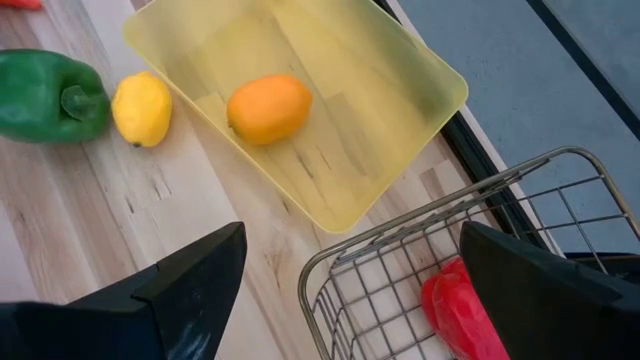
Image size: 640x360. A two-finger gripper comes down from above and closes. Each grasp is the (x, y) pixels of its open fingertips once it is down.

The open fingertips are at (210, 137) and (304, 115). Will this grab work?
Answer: No

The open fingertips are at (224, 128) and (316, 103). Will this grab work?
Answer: Yes

